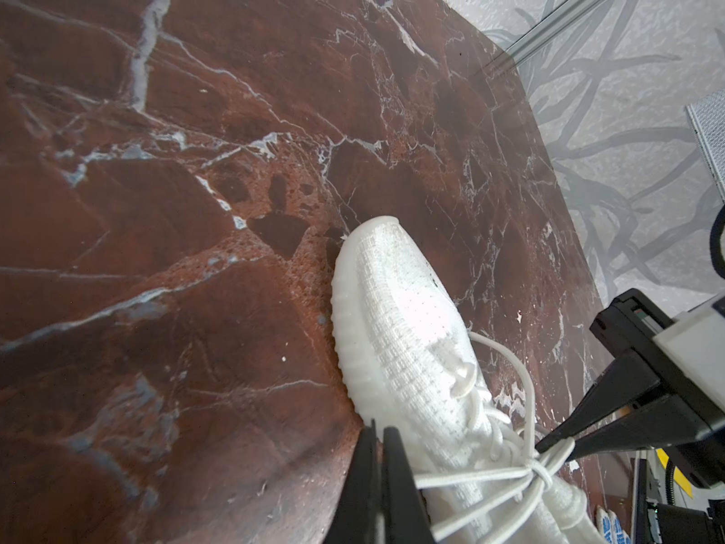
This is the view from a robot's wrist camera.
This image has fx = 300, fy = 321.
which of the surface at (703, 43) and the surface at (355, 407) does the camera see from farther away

My answer is the surface at (703, 43).

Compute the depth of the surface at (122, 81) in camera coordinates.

12.9 centimetres.

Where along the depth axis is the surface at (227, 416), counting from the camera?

12.2 centimetres, roughly.

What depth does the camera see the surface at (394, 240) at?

16.5 centimetres.

